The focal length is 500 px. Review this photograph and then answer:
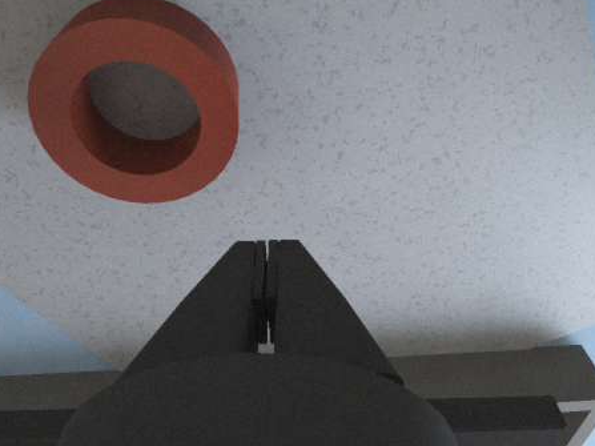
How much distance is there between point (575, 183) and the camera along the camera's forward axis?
176 mm

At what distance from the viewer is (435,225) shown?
7.21 inches

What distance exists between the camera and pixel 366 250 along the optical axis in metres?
0.19

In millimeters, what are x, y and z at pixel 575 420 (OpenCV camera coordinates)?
(127, 90, 234)

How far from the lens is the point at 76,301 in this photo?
0.628 feet

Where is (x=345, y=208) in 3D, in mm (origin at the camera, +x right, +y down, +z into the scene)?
(17, -5, 174)

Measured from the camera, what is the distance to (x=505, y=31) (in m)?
0.14

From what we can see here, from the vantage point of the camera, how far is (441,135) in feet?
0.52

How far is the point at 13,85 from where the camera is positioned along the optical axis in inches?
5.40

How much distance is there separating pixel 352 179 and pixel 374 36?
4.7 cm

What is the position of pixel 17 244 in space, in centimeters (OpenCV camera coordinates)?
(-9.5, 0.7, 17.2)

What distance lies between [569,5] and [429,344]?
0.15 meters

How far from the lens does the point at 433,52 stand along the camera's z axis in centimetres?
14.2

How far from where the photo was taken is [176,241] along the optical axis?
17.7cm
